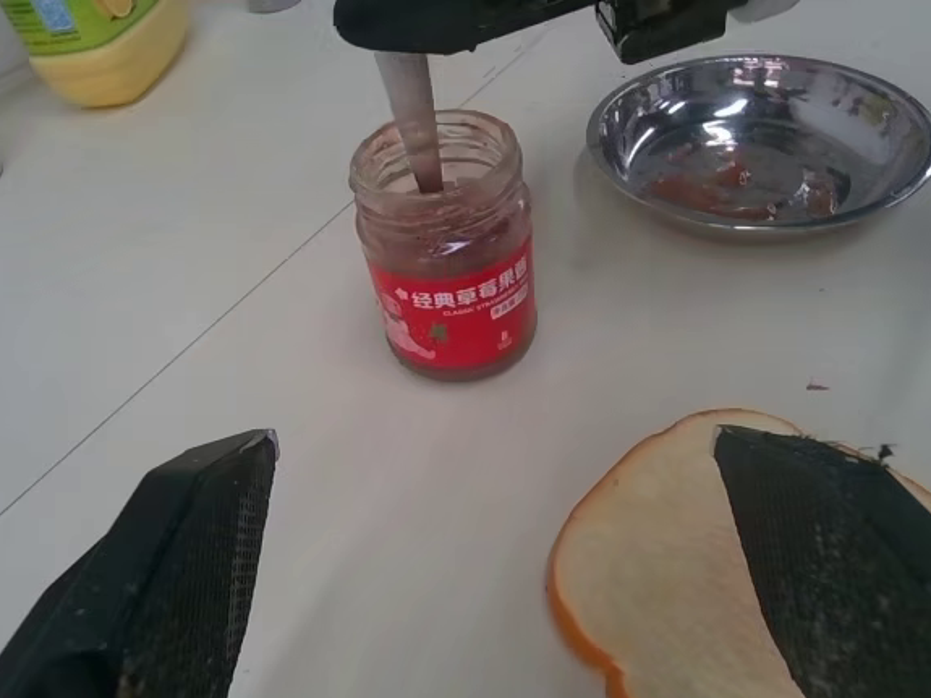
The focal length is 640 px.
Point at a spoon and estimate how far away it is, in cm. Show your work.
Location: (410, 123)
Endpoints: (399, 54), (440, 190)
Span in the image = sqrt((440 - 399)**2 + (190 - 54)**2) = 142 px
True span ~ 4.2 cm
Depth = focal length * true span / span in the image = 640 * 4.2 / 142 = 18.9 cm
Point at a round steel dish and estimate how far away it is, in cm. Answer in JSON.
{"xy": [881, 188], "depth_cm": 26.9}
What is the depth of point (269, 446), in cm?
10.2
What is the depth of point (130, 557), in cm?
6.4
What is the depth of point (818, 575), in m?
0.075
